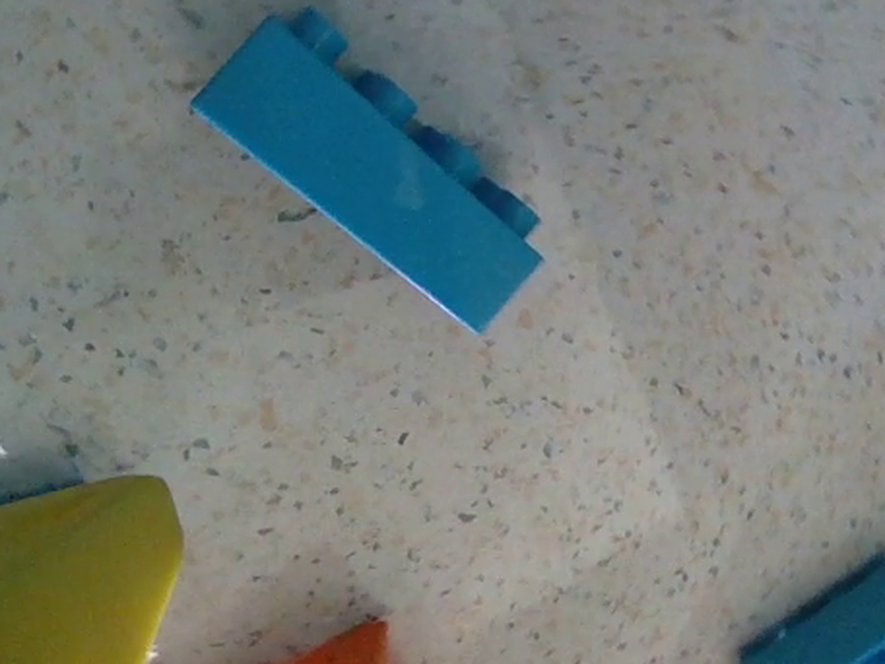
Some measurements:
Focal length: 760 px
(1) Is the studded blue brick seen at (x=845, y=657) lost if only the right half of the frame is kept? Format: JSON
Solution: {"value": "no"}
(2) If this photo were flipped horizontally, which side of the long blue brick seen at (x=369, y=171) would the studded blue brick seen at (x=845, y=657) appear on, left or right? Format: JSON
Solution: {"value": "left"}
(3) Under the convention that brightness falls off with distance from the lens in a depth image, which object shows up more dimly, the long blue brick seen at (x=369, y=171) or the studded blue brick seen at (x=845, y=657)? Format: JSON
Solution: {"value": "the studded blue brick"}
